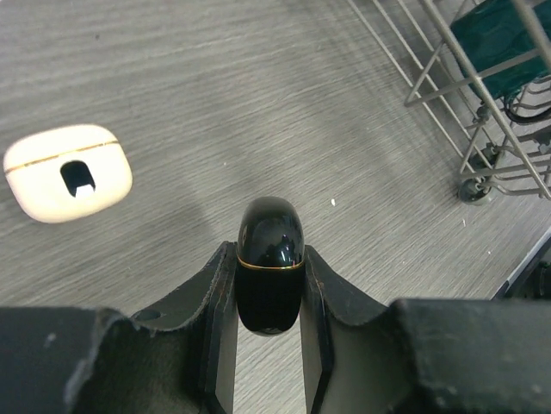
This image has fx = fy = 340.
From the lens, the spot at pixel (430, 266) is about thirty-three centimetres away.
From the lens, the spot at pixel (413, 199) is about thirty-three centimetres away.
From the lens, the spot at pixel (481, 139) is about thirty-seven centimetres away.
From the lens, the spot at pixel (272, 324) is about twelve centimetres away.
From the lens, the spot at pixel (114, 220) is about nineteen centimetres away.
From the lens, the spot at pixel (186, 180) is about twenty-one centimetres away.
